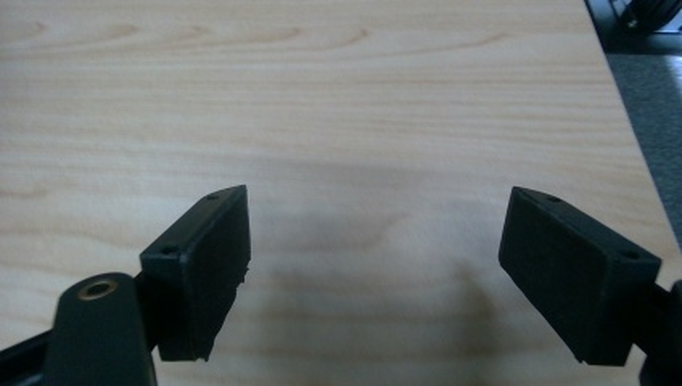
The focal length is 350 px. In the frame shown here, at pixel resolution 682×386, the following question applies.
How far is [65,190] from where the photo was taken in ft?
0.44

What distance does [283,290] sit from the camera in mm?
114

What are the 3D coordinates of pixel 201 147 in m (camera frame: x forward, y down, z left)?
(0.140, -0.018, 0.056)

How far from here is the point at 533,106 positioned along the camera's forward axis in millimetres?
142

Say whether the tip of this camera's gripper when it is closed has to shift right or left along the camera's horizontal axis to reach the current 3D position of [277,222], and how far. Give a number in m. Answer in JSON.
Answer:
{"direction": "left", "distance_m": 0.031}

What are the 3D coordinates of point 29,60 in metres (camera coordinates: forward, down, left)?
(0.168, -0.064, 0.150)

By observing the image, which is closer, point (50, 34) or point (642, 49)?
point (50, 34)

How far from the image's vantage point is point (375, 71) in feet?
0.51

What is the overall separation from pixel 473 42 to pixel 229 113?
0.12m

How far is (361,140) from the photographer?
5.43 inches

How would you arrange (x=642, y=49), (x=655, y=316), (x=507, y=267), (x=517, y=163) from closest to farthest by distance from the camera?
1. (x=655, y=316)
2. (x=507, y=267)
3. (x=517, y=163)
4. (x=642, y=49)

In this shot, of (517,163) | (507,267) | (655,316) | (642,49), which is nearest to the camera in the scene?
(655,316)

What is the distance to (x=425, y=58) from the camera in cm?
15.7

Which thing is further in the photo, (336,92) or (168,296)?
(336,92)

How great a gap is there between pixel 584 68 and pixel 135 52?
206 mm

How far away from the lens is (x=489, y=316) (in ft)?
0.35

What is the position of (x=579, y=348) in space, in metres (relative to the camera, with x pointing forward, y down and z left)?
(0.070, 0.031, -0.048)

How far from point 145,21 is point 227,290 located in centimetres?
16.2

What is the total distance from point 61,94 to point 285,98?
10.3 cm

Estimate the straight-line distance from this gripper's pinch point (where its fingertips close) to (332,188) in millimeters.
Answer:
22

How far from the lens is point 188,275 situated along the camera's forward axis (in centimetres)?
6.5

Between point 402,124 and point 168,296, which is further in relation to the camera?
point 402,124

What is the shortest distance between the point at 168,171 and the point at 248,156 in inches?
1.24

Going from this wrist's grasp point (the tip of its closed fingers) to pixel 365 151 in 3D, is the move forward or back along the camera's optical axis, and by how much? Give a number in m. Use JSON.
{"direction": "forward", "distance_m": 0.023}

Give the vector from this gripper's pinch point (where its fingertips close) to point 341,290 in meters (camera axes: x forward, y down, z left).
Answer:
(0.001, 0.025, 0.008)

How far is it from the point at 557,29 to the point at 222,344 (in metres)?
0.19

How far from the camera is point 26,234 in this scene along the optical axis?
12.5 centimetres
